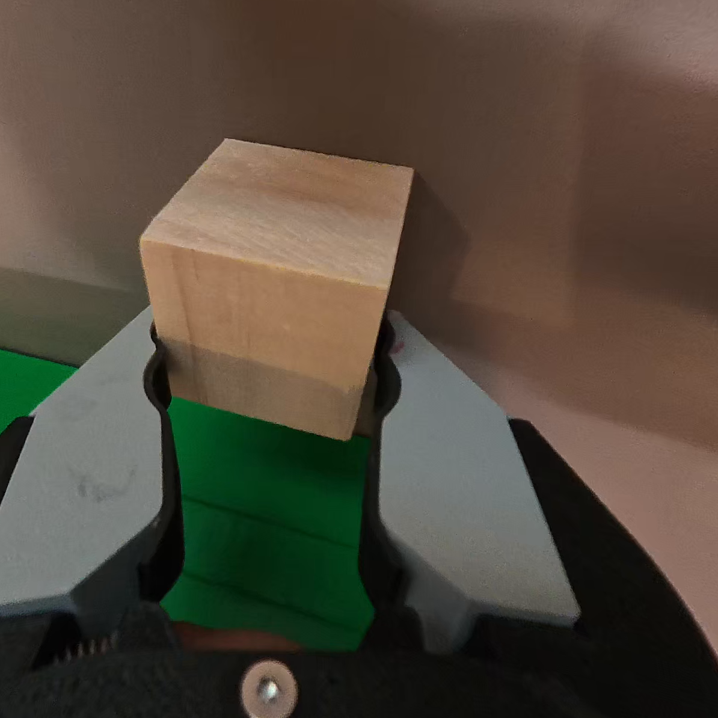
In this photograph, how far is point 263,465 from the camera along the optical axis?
18.5cm

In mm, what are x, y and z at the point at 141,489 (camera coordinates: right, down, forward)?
(-35, 21, 71)

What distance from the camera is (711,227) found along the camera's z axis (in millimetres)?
126

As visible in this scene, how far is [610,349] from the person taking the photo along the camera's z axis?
155mm

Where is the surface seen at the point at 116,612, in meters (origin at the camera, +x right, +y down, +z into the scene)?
(-0.034, 0.035, 0.062)

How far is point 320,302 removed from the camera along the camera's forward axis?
0.310 ft

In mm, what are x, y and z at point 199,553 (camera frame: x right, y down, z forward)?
(-54, 64, 153)

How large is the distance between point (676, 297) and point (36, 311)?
0.227m

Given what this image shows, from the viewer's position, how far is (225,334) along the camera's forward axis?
10.5 cm

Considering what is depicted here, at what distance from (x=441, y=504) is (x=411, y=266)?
8.3cm

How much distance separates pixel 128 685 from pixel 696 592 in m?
0.262

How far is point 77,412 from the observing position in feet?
0.273

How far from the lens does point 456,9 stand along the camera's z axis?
0.102 meters

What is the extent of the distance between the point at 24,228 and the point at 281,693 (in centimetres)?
17.9

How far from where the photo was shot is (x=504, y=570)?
7.0cm

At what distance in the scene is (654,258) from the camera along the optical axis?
5.26 inches
